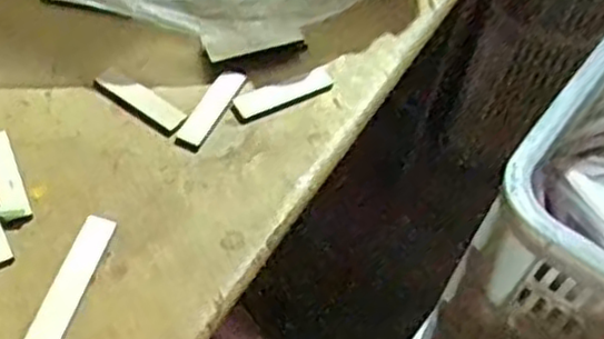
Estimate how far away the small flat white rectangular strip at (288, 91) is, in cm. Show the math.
Endpoints: (234, 113), (331, 76)
Real span ≈ 6.0 cm
Apparent span = √((331 - 234)² + (113 - 76)²) = 104 px
Focal length ≈ 810 px
Depth = focal length × real span / apparent span = 810 × 6.0 / 104 = 46.7 cm
